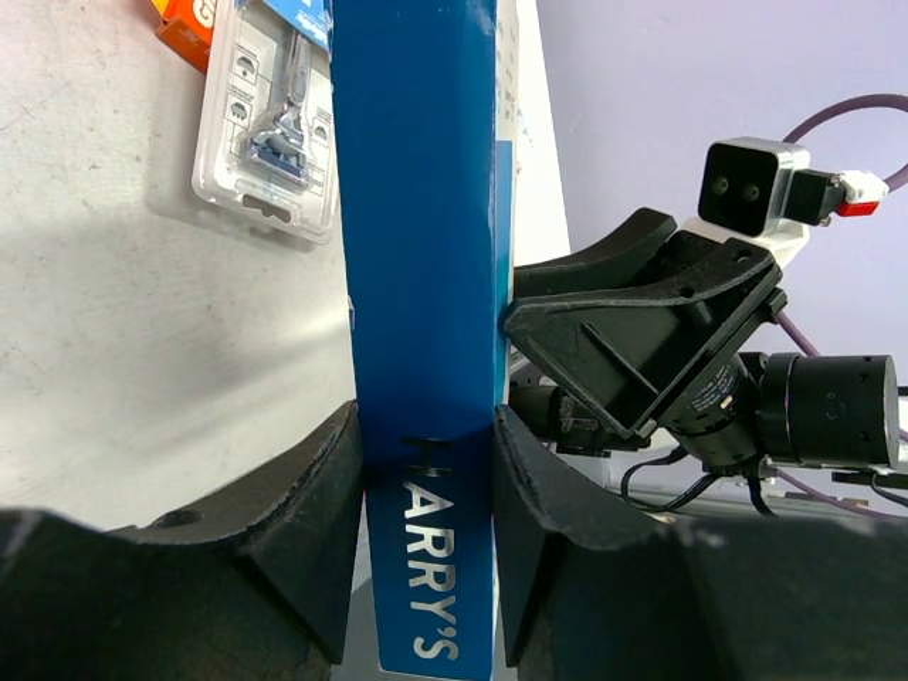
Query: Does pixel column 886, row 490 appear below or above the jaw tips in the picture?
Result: below
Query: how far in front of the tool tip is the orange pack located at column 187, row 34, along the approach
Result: 9.7 inches
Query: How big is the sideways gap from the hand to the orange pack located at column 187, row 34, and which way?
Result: left by 5.7 inches
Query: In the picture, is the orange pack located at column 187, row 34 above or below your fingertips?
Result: above
